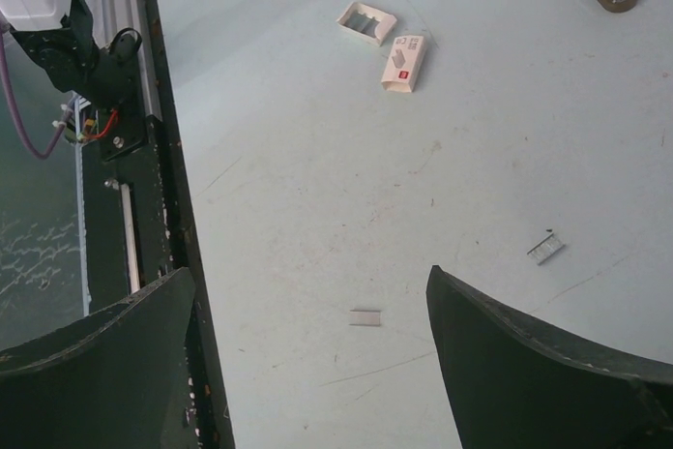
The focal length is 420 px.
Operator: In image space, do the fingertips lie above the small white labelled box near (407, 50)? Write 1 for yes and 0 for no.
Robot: 0
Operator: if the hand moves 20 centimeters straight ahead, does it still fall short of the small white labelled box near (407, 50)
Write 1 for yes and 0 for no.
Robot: 1
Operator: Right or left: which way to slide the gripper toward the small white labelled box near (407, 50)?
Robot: right
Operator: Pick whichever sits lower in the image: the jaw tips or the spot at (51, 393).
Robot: the spot at (51, 393)
